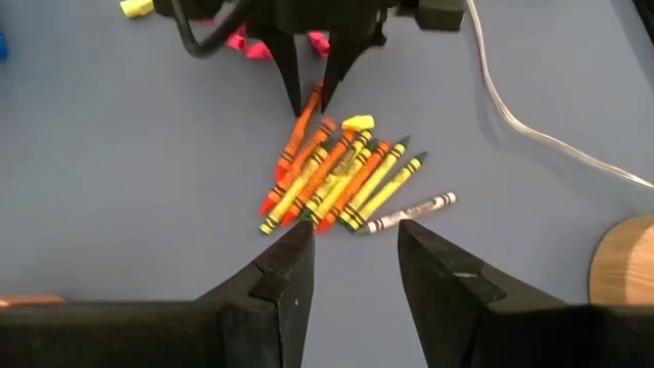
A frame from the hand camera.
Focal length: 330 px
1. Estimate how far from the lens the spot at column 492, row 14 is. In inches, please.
12.4 inches
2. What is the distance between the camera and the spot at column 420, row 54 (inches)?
11.7 inches
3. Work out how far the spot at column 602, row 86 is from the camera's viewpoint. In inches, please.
12.7 inches
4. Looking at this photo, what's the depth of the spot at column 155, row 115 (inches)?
9.8 inches
